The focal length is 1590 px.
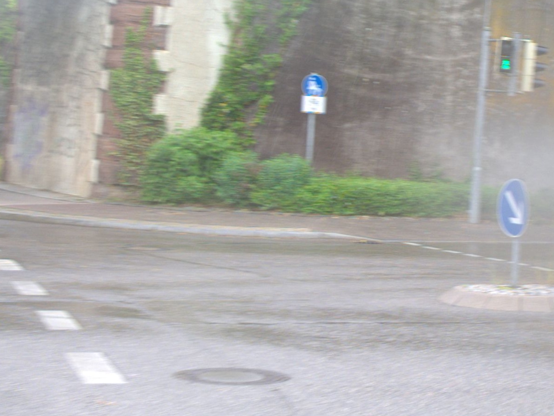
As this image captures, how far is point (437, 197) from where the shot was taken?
27.7 meters

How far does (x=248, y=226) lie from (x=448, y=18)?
643 cm

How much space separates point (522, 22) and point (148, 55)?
7292 mm

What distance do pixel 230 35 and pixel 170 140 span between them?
243 cm

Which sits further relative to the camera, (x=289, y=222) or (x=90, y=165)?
(x=90, y=165)

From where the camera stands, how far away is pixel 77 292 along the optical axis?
658 inches

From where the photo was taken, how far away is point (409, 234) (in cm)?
2607

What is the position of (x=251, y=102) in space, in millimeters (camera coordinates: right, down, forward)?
(-491, -2063, 31299)

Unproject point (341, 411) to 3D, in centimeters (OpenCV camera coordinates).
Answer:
(39, 124, 984)

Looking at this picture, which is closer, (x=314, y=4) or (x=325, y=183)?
(x=325, y=183)

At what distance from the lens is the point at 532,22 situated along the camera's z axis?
2927 cm

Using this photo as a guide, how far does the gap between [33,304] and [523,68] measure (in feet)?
41.3

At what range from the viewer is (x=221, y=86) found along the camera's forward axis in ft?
104

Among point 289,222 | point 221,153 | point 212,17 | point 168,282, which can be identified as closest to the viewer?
point 168,282

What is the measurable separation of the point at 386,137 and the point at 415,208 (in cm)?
279

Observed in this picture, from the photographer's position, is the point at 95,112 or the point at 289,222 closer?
the point at 289,222

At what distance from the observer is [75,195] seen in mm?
33186

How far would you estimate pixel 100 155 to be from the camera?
1272 inches

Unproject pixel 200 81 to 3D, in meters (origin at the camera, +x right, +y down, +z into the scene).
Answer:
(-1.52, -2.48, 31.57)

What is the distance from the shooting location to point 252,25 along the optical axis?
104 ft

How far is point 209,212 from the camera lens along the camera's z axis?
28.6 meters

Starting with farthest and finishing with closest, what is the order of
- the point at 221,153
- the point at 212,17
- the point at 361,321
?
1. the point at 212,17
2. the point at 221,153
3. the point at 361,321

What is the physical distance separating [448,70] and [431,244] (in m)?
5.42
